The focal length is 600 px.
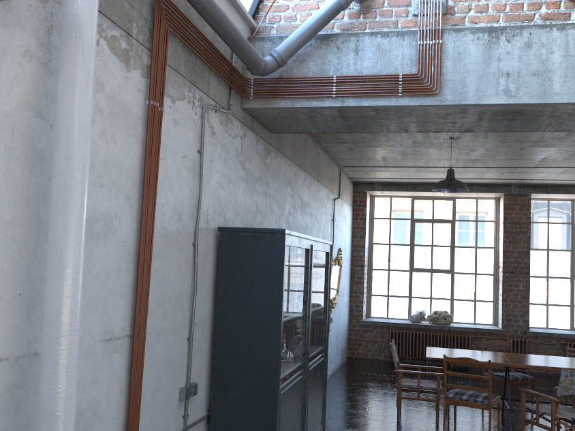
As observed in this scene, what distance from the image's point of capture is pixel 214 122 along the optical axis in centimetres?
488

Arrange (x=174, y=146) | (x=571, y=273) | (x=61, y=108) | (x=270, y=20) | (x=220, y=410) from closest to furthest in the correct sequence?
(x=61, y=108) < (x=174, y=146) < (x=220, y=410) < (x=270, y=20) < (x=571, y=273)

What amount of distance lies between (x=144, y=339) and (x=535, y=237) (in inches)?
458

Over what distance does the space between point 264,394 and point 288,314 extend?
72 centimetres

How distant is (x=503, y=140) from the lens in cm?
859

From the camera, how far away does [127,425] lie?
11.8 ft

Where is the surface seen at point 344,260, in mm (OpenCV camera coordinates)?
(1172, 926, 12442)

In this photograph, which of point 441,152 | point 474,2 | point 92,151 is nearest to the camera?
point 92,151

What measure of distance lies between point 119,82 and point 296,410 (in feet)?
11.2

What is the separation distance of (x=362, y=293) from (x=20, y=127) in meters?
11.4

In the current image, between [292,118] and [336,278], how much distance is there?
5.61m

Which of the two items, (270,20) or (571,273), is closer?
(270,20)

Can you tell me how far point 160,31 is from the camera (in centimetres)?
380

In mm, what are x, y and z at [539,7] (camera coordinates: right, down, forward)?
(2141, -1768, 5106)

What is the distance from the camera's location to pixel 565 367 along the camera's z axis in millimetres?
7425

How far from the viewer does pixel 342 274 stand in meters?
12.2

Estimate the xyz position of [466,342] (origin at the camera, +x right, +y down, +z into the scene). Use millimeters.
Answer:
(3733, 2645, 12610)

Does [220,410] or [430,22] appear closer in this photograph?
[220,410]

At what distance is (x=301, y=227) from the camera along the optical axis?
8246 millimetres

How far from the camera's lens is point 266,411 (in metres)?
4.71

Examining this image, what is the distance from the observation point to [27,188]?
2.65 m

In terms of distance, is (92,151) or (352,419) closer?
(92,151)

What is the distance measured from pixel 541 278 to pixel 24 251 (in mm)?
12691
